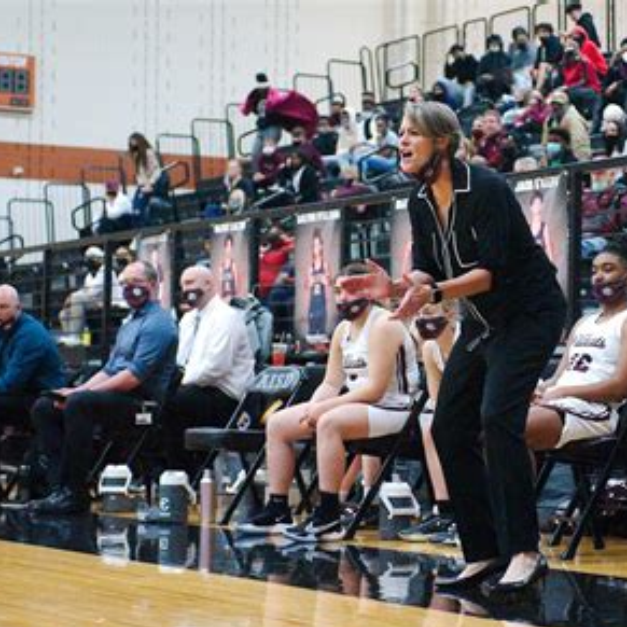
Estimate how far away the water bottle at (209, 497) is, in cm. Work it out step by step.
Edge pixels: (208, 468), (208, 526)
Actual size ≈ 30.2 cm
Size in pixels = 526 - 468 = 58 px
Focal length ≈ 1710 px
Depth = focal length · actual size / size in pixels = 1710 · 30.2 / 58 = 890.4 cm
